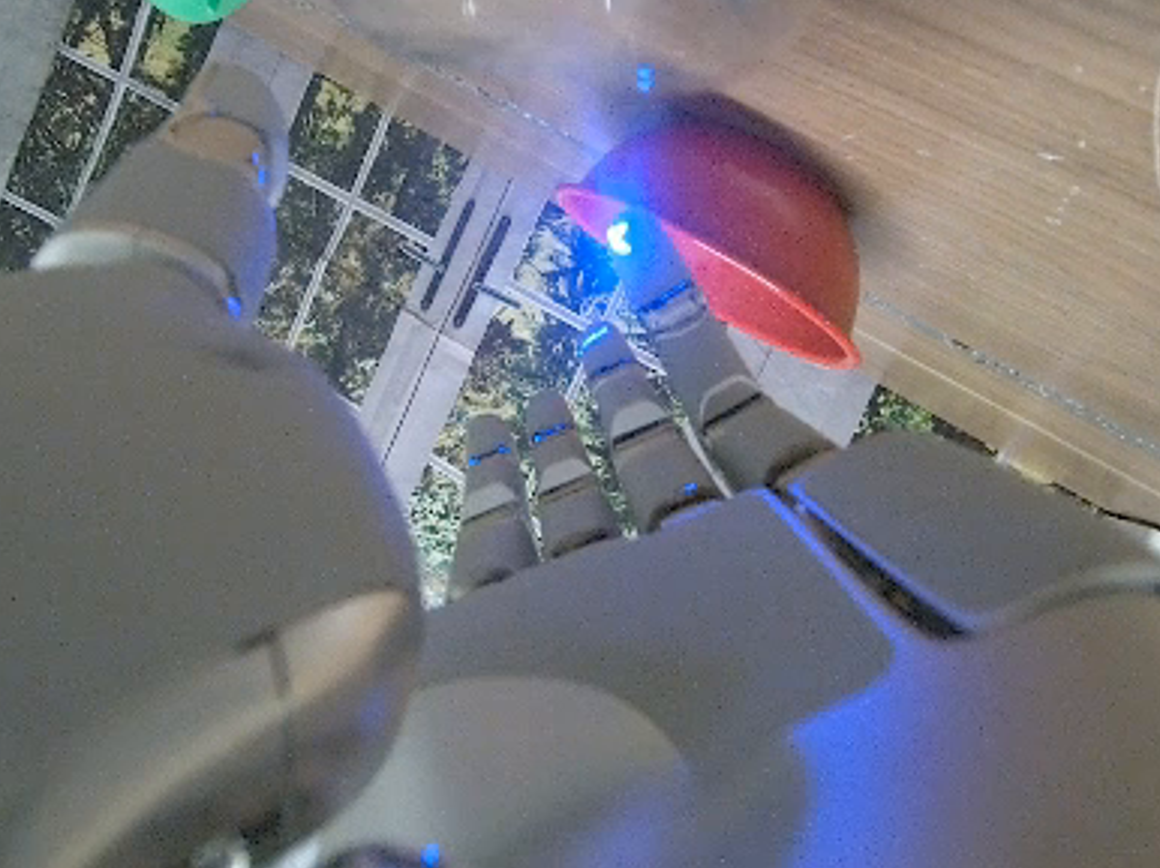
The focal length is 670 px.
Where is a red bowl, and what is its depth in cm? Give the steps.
Location: (743, 229)
Edges: (619, 145), (857, 301)
Apparent size = √((857 - 619)² + (301 - 145)²) = 285 px
Real size ≈ 11.8 cm
Distance from the camera = focal length × real size / apparent size = 670 × 11.8 / 285 = 27.7 cm
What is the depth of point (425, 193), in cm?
76.1
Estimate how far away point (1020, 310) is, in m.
0.301
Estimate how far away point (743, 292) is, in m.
0.384
